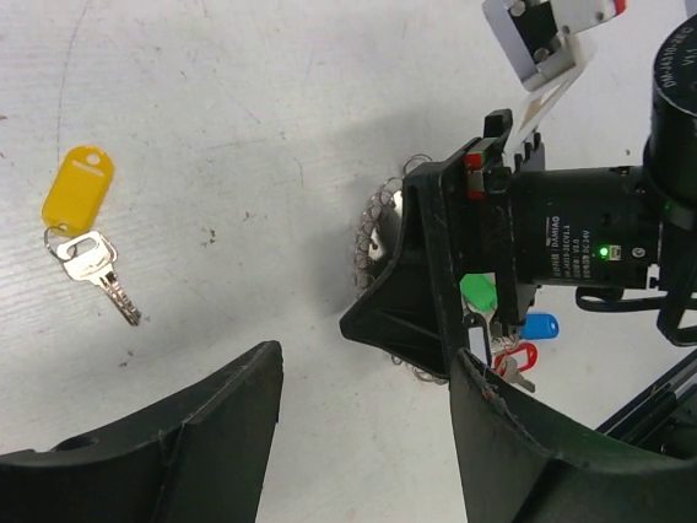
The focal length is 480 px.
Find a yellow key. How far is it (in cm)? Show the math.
Position in the image: (70, 208)
Edges: (60, 233), (96, 147)
Apparent span = √((96 - 60)² + (233 - 147)²) = 93 px
Physical span ≈ 4.8 cm
Depth = focal length × physical span / apparent span = 480 × 4.8 / 93 = 24.8 cm
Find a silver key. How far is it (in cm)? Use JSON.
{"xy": [92, 264], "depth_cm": 24.6}
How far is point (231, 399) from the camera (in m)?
0.103
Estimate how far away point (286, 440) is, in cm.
29.8
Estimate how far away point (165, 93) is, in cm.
26.7
